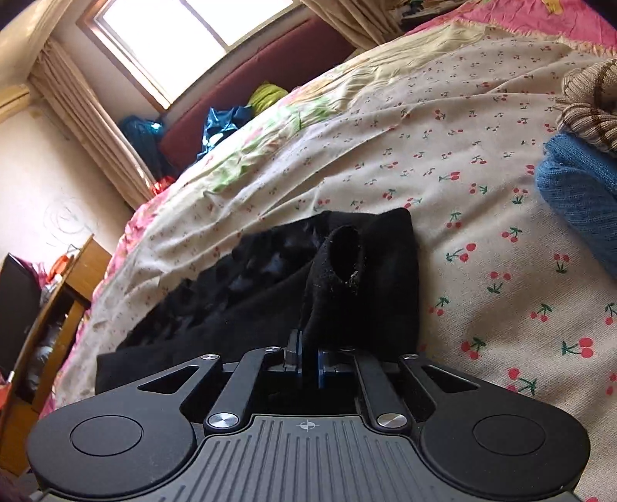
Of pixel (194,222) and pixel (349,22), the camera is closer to pixel (194,222).
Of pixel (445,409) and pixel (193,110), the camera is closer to pixel (445,409).
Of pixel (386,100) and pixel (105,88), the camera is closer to pixel (386,100).
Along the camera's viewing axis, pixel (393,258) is 151 millimetres out.
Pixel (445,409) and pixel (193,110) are 2230 millimetres apart.
